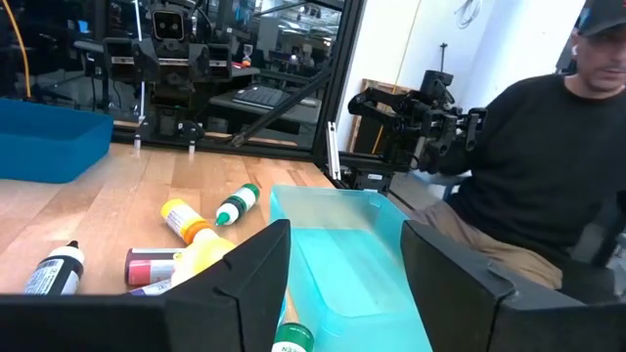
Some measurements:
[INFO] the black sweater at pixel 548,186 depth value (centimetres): 69
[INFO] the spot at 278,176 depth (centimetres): 68
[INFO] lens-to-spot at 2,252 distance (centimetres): 31
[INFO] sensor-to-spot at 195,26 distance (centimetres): 54
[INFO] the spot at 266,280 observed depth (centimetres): 8
